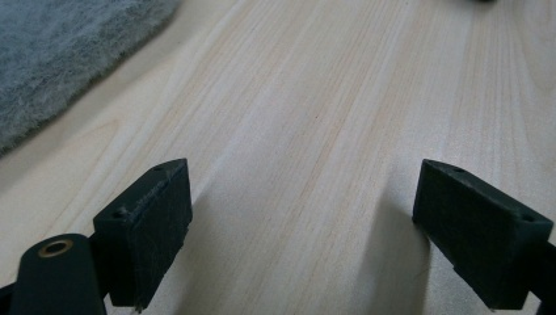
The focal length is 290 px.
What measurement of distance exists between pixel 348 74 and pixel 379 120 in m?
0.029

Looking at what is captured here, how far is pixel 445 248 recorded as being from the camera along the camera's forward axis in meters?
0.080

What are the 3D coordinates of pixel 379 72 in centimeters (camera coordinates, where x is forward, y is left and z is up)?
(13.9, -5.0, 4.1)

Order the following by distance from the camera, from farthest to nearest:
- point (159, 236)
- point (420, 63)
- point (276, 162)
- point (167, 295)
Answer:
1. point (420, 63)
2. point (276, 162)
3. point (167, 295)
4. point (159, 236)

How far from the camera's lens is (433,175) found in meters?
0.083

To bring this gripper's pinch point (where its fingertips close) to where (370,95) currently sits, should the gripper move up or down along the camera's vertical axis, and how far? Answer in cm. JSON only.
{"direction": "up", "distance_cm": 3.7}

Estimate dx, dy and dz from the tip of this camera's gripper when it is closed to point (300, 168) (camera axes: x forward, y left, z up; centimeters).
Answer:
(0.1, 0.0, 0.3)

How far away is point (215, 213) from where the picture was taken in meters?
0.106

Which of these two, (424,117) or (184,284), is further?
(424,117)

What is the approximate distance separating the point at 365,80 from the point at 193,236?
103mm

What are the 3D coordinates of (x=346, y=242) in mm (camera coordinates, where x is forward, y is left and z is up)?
(101, -24, -30)

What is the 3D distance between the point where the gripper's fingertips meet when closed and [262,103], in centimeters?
3.9

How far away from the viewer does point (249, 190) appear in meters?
0.110

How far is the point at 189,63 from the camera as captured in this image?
14.0cm

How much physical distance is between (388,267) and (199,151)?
83 millimetres

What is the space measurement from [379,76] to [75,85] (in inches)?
5.54

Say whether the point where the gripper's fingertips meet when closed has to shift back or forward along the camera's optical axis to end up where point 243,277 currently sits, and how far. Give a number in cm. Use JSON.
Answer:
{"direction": "back", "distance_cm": 1.8}

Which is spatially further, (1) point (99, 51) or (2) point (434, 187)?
(1) point (99, 51)

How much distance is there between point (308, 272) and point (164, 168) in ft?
0.190

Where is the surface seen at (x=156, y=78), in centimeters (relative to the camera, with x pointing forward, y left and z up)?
(13.5, 5.8, 3.8)

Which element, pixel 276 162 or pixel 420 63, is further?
pixel 420 63

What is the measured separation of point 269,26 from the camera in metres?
0.153

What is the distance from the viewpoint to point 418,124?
12.5cm

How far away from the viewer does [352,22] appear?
0.156m

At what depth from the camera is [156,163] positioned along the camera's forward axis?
0.376 feet

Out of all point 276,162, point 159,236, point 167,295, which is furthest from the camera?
point 276,162

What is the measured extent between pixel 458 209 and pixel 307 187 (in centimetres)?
5.1
